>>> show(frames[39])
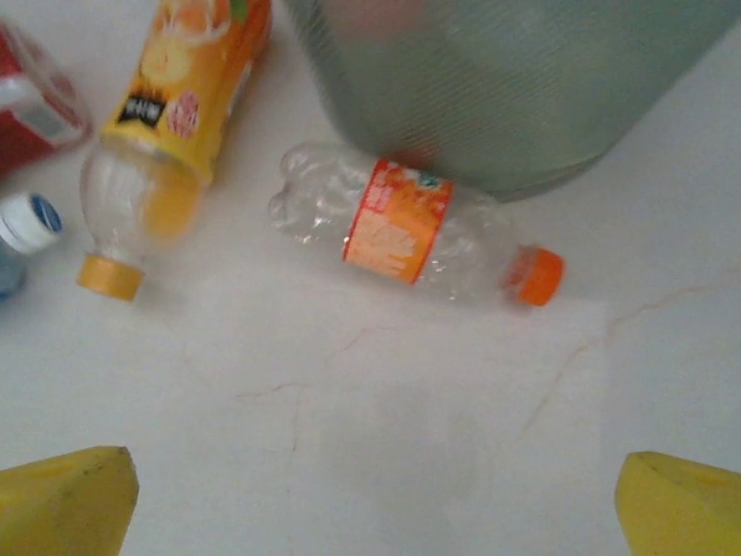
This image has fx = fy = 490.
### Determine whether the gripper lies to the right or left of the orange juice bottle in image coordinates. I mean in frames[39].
right

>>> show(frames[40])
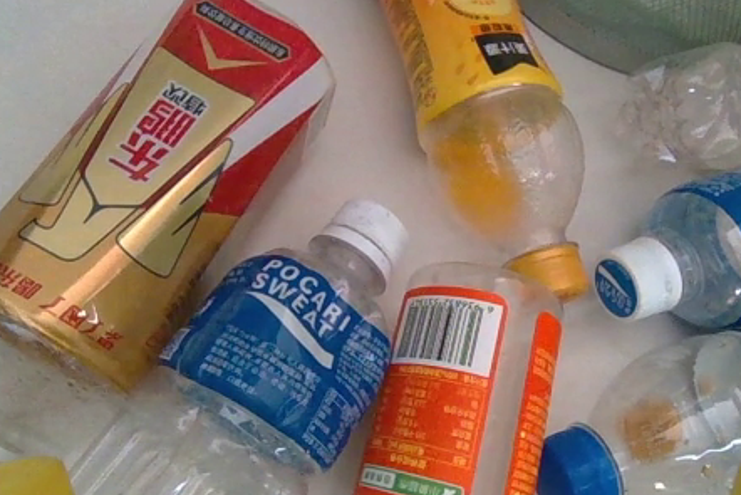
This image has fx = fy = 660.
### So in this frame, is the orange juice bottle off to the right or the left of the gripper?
right

